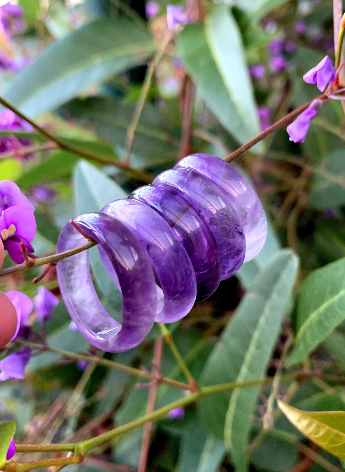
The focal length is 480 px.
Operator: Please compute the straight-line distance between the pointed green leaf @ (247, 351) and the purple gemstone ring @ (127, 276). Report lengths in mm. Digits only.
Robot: 69
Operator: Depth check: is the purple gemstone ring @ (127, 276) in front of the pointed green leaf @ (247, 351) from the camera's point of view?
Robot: yes
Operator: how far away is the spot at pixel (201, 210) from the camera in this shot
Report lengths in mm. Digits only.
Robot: 79
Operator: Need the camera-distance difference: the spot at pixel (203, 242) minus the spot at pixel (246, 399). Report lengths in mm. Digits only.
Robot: -50
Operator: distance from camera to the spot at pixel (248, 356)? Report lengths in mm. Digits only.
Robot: 130
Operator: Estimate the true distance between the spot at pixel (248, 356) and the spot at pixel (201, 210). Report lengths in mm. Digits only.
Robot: 65
